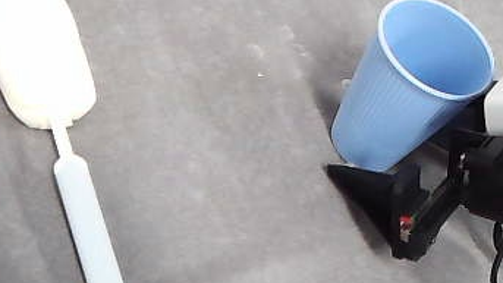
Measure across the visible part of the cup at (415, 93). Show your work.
Real size ≈ 7.1 cm
Endpoints: (357, 66), (458, 113)
Size in pixels = √((458 - 357)² + (113 - 66)²) = 111 px
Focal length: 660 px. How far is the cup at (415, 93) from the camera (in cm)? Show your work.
Depth = focal length × real size / size in pixels = 660 × 7.1 / 111 = 42.2 cm
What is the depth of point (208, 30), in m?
0.512
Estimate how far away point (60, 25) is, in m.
0.399
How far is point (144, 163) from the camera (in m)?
0.435
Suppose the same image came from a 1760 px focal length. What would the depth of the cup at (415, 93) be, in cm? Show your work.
Depth = focal length × real size / size in pixels = 1760 × 7.1 / 111 = 112.6 cm
